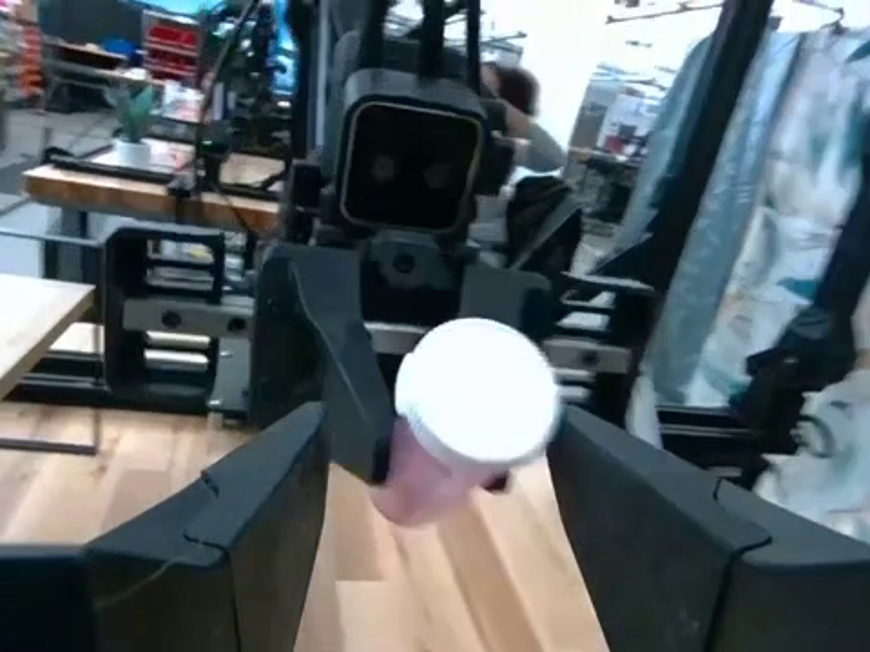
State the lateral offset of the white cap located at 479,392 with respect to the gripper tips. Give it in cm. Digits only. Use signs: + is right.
+0.4

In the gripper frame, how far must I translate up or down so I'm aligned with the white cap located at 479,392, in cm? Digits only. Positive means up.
+1.2

